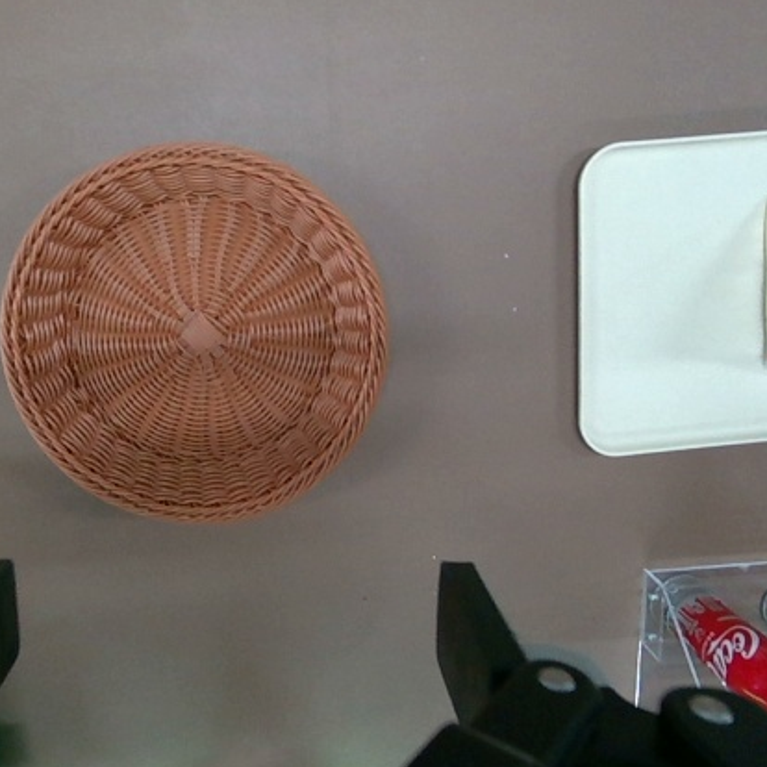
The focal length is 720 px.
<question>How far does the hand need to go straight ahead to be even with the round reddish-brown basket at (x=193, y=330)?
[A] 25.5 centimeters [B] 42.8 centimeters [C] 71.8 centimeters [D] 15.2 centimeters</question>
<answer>B</answer>
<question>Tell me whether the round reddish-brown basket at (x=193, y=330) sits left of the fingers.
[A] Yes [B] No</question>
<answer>A</answer>
